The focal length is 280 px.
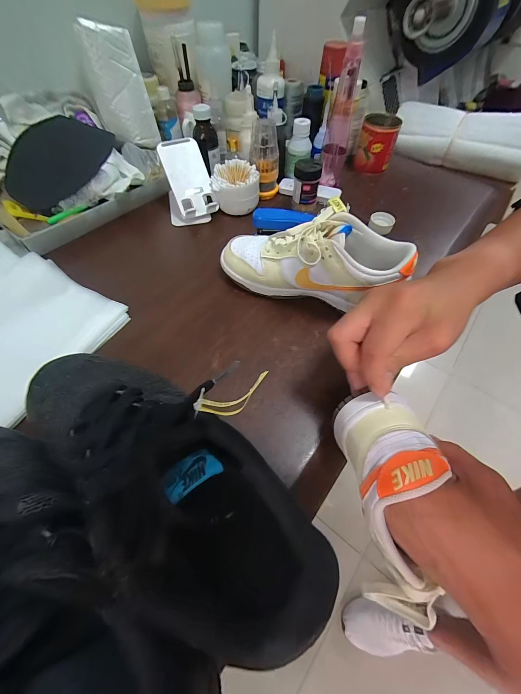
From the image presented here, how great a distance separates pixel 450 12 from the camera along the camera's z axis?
636mm

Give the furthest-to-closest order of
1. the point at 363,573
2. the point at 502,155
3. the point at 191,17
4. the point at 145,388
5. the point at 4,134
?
the point at 363,573 → the point at 502,155 → the point at 191,17 → the point at 4,134 → the point at 145,388

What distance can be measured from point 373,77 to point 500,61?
48.29 inches

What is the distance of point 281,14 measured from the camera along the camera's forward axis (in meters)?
0.445

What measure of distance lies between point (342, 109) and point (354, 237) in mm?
328

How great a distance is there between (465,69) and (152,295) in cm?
155.7

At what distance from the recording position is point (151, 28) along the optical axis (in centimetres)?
50.6

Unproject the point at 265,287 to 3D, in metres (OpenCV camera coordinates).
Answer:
(0.006, -0.080, 0.369)

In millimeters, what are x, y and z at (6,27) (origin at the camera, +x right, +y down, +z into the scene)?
(-403, -506, 437)

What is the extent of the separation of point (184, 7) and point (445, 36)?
61.5 cm

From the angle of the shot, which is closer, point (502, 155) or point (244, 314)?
point (244, 314)

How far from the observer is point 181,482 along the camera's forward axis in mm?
150

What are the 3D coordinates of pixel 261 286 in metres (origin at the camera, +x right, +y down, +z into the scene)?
(0.002, -0.081, 0.370)

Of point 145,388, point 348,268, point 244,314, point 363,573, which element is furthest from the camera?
point 363,573

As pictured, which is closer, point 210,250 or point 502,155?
point 210,250

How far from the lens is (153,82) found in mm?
528

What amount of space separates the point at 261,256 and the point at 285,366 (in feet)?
0.463

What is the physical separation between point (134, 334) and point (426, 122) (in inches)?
30.85

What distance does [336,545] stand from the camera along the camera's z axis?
870mm

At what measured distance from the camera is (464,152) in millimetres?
607

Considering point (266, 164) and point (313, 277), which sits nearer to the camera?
point (313, 277)

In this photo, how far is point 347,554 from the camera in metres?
0.848

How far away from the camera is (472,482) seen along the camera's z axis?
0.192 metres
